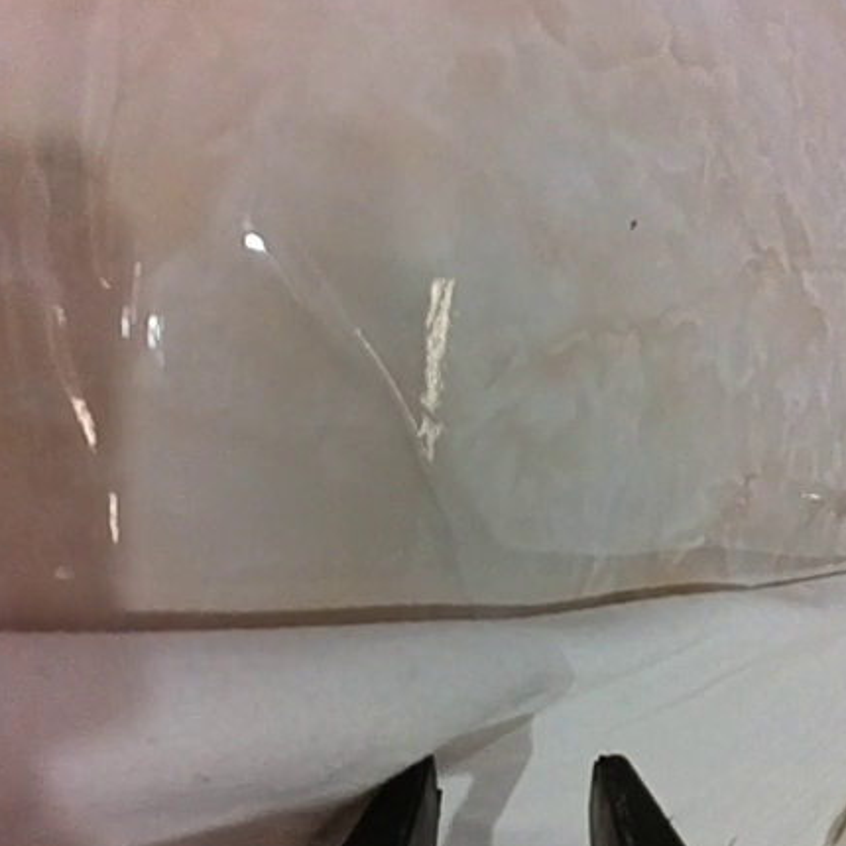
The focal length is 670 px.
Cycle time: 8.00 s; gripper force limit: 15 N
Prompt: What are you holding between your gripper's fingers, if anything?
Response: Nothing that I can see

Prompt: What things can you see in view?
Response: I can see a shiny, wrinkled, clear plastic-like sheet, white fabric-like material, and two dark gripper tips.

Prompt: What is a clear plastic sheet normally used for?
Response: Covering and protecting things

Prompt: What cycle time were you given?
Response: 8.00 s

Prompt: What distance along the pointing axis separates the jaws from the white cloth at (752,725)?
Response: ~6.7 cm

